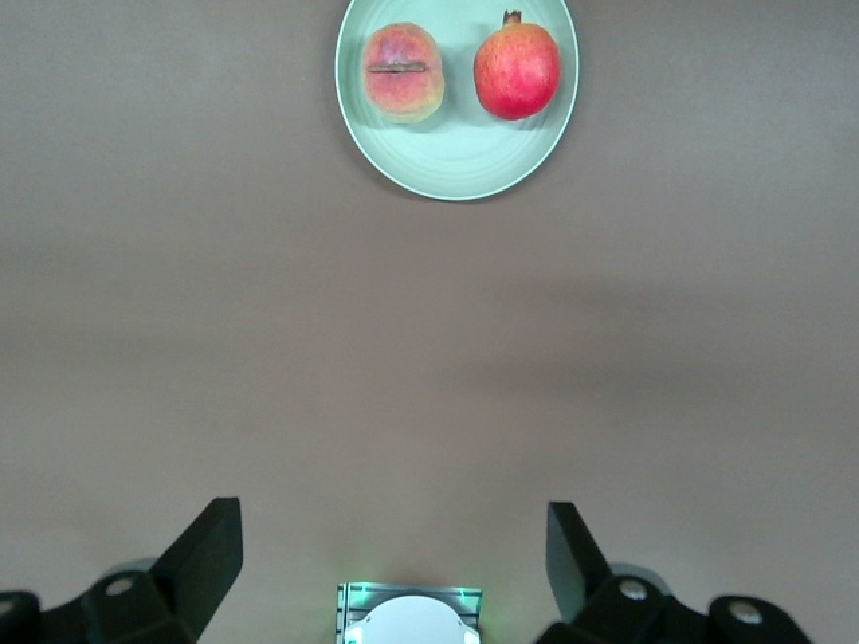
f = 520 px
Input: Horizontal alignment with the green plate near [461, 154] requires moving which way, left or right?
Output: right
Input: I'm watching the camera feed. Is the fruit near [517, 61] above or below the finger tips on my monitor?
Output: above
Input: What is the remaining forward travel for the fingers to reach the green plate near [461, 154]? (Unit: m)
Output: 0.380 meters
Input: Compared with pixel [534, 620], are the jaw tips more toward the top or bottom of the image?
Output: top
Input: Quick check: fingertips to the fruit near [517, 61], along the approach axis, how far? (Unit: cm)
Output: 30.3 centimeters
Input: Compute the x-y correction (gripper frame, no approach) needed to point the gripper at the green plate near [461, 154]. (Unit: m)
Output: 0.043 meters right / 0.187 meters up
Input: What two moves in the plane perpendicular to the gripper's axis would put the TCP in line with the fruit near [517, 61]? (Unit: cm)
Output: 8.5 centimeters right / 24.9 centimeters up
